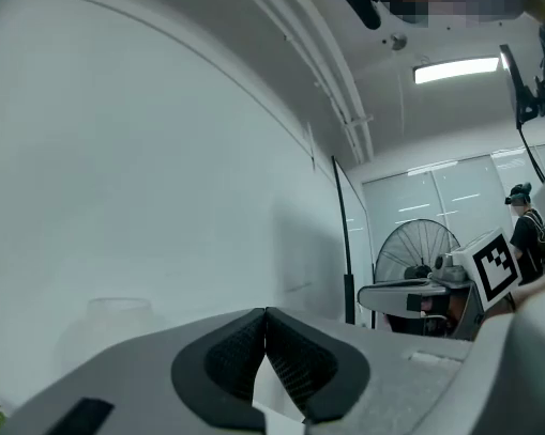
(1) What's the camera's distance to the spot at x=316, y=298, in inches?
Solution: 39.4 inches
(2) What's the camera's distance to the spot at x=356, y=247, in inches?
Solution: 31.9 inches
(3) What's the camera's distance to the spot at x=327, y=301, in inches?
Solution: 44.9 inches
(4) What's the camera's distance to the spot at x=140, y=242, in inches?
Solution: 12.5 inches
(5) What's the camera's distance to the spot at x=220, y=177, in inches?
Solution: 22.1 inches
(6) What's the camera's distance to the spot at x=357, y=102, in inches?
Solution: 55.0 inches
